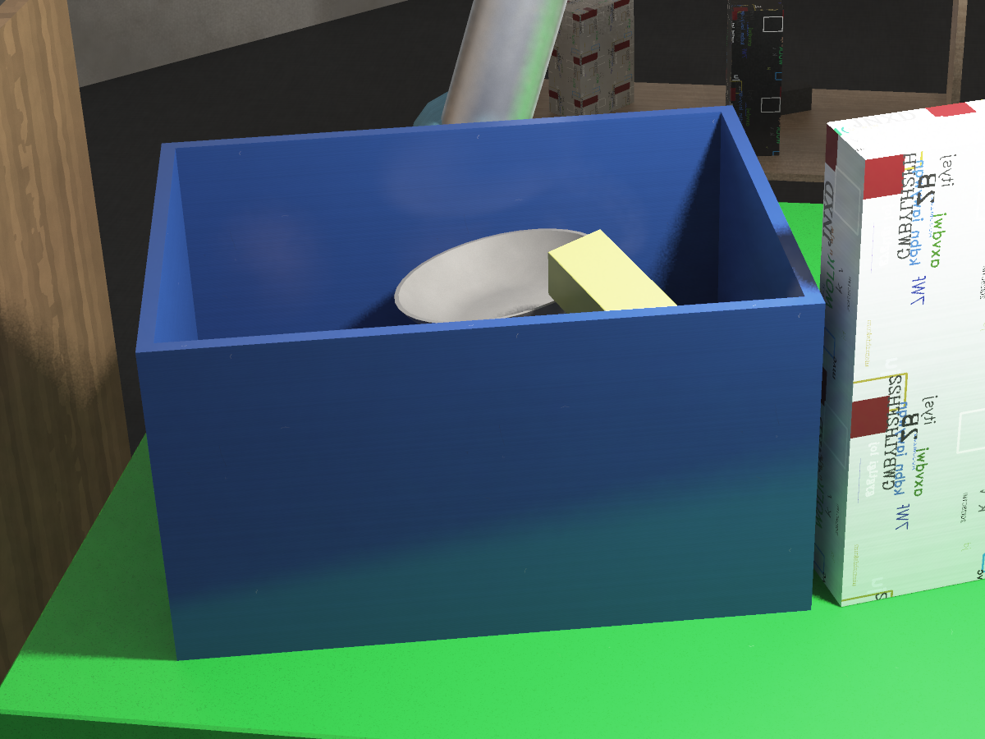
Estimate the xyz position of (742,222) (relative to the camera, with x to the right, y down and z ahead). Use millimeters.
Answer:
(169, -99, 1452)

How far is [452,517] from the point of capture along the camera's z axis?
1.305 metres

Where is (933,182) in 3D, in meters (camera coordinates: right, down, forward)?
(0.252, -0.107, 1.229)

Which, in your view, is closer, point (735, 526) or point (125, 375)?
point (735, 526)

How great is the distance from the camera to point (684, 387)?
127.3 cm

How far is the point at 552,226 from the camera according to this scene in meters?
1.537

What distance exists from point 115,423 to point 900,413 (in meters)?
1.004

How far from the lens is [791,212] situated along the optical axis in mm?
1865

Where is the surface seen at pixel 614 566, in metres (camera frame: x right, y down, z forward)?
(0.076, 0.122, 1.333)

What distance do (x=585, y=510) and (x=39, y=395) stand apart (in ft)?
2.433

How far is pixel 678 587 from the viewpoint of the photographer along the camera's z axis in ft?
4.411

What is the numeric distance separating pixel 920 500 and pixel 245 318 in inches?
19.97

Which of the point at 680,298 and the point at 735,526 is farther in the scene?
the point at 680,298

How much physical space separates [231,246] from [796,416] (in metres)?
0.451

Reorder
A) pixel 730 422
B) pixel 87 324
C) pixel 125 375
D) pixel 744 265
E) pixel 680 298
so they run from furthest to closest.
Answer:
pixel 125 375 → pixel 87 324 → pixel 680 298 → pixel 744 265 → pixel 730 422

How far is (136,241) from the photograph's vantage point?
327.1 cm

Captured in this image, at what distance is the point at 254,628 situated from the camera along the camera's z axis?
4.373 feet

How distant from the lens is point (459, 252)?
1.509 m

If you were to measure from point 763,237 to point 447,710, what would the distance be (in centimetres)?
36.3

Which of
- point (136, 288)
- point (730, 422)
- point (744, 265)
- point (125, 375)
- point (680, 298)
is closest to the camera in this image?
point (730, 422)

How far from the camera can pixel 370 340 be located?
1240mm

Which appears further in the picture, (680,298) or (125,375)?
(125,375)

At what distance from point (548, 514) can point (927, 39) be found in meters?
2.759
